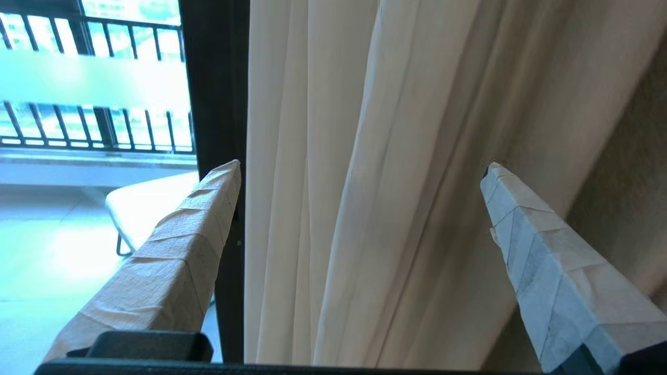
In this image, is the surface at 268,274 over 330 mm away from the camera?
Yes.

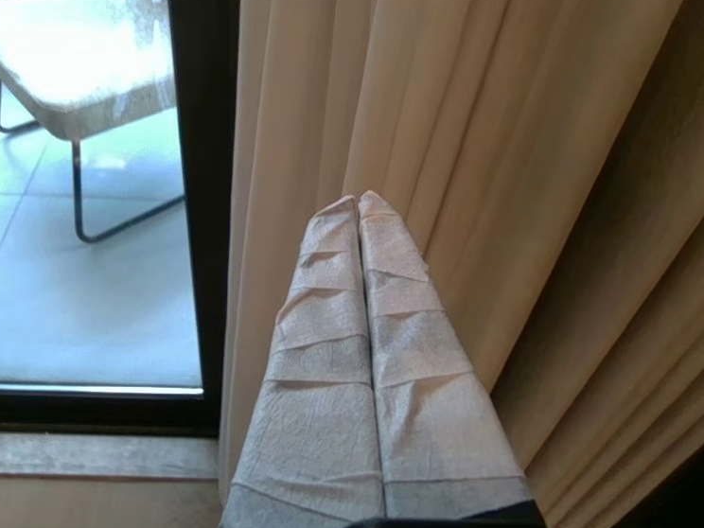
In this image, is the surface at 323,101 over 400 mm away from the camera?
Yes.

